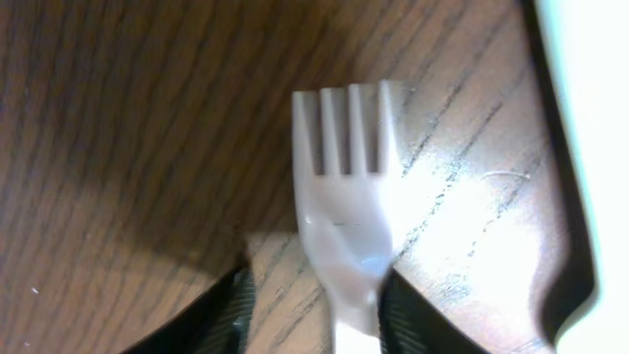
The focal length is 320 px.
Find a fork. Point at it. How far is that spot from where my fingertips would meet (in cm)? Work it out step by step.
Where the fingertips would meet: at (311, 292), depth ~ 9.5 cm
Fork: at (352, 212), depth ~ 8.1 cm
Forward = object depth - fingertip depth = 8.1 - 9.5 = -1.4 cm
Right of the fingertips ~ 1.1 cm
Down from the fingertips ~ -2.5 cm
Straight-line distance = sqrt(forward**2 + right**2 + down**2) = sqrt((-1.4)**2 + 1.1**2 + (-2.5)**2) = 3.1 cm
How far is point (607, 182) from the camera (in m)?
0.074
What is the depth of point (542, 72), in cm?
6.7
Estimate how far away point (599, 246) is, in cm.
8.0
